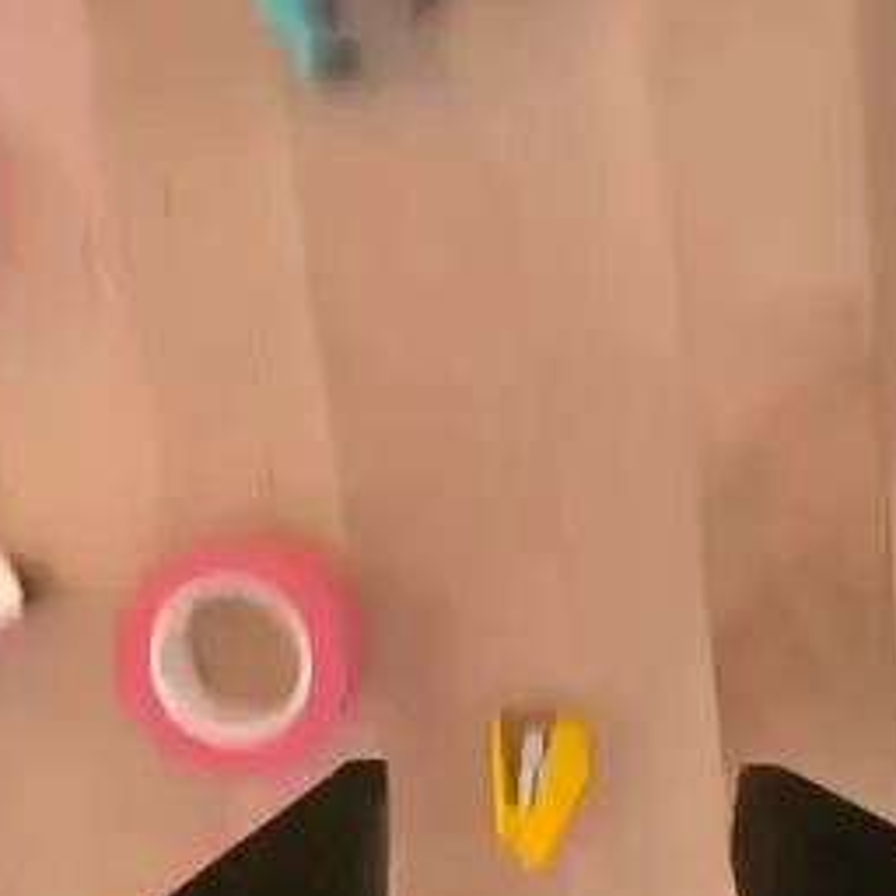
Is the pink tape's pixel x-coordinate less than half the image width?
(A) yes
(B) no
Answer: A
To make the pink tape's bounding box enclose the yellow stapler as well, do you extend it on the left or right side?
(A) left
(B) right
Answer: B
